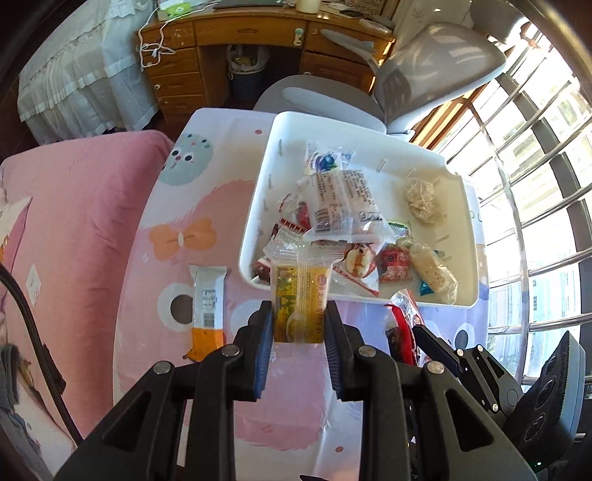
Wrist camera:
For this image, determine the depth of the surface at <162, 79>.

79.5 centimeters

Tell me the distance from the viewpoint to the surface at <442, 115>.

58.9 centimeters

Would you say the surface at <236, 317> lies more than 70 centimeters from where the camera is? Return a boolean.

False

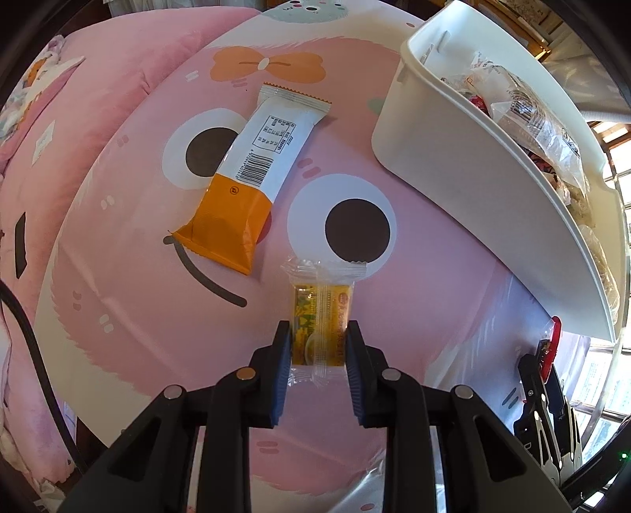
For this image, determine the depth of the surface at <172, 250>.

11.4 centimeters

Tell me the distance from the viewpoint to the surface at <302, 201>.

12.4 centimeters

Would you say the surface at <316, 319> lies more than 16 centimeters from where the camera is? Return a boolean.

False

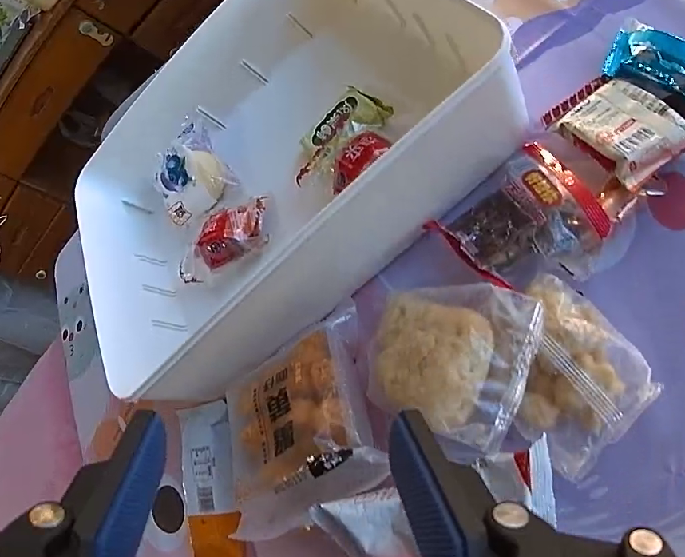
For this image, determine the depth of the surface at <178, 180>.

38.6 centimeters

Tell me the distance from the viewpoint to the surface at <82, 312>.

49.5 centimeters

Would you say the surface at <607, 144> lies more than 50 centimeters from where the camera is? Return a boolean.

False

